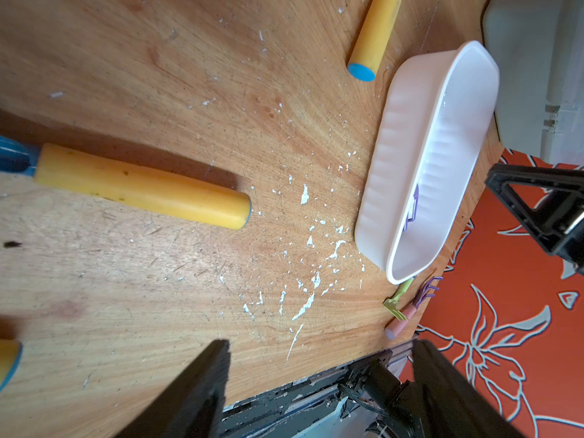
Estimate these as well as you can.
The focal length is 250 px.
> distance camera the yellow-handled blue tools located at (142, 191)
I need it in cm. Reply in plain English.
Somewhere near 13.6 cm.
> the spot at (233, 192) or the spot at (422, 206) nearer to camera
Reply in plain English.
That would be the spot at (233, 192).
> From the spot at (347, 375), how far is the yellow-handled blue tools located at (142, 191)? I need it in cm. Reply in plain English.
47.7 cm or so.
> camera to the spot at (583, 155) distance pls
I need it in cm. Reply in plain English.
Depth: 42.4 cm.
